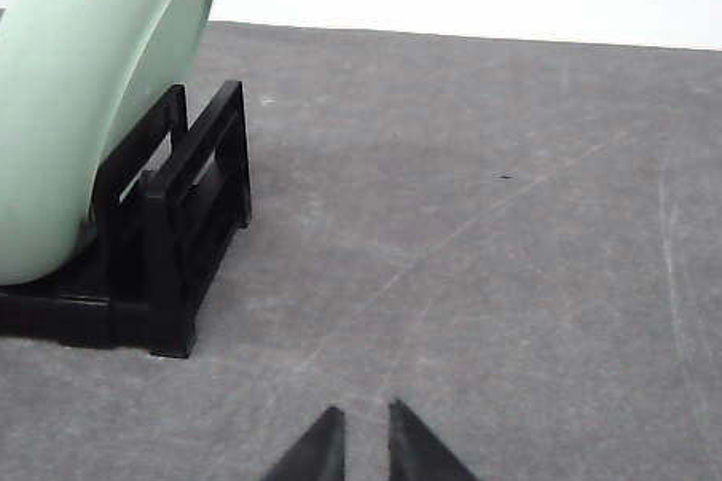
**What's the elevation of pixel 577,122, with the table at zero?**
0mm

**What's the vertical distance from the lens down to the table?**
207mm

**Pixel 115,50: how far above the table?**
130mm

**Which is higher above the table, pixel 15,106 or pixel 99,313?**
pixel 15,106

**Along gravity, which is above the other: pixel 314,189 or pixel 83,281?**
pixel 83,281

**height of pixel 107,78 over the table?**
122mm

